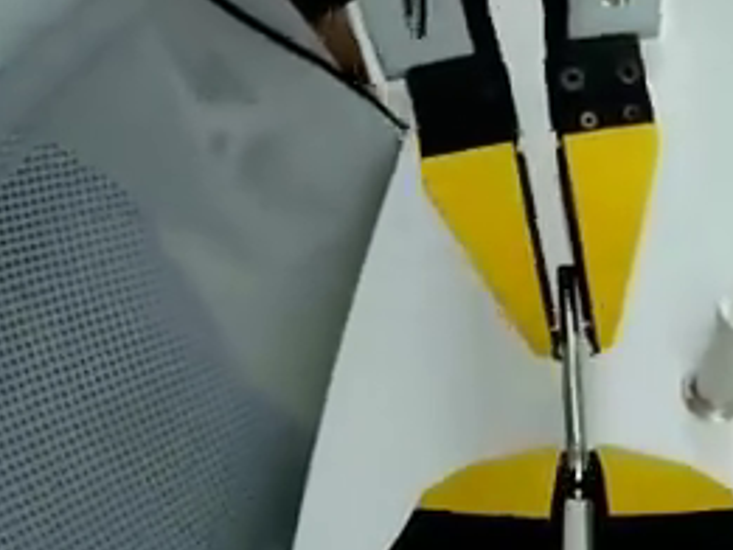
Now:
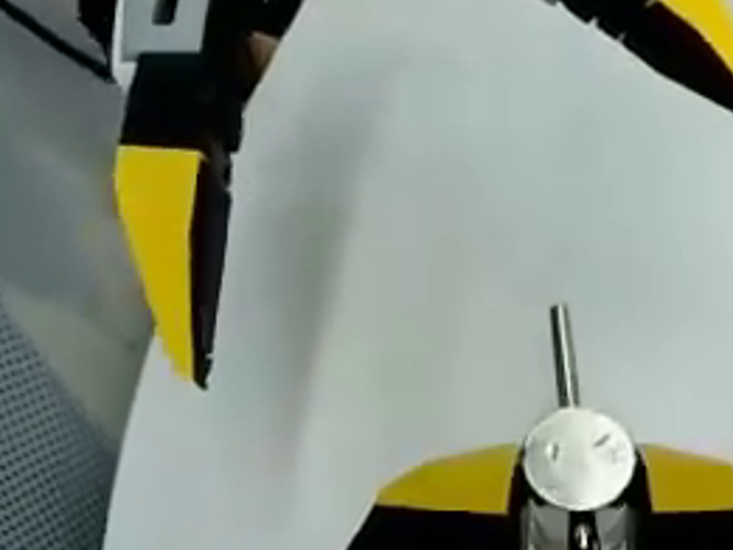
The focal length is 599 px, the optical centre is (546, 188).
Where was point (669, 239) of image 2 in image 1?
out of view
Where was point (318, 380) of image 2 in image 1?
hidden
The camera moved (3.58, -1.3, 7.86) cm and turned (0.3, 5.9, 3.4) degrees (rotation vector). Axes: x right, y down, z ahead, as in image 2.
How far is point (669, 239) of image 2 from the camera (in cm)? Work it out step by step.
In image 1: out of view, so can't triangulate
Estimated depth ~ 20.6 cm
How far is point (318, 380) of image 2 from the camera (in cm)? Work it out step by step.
In image 1: hidden, so can't triangulate
Estimated depth ~ 17.3 cm
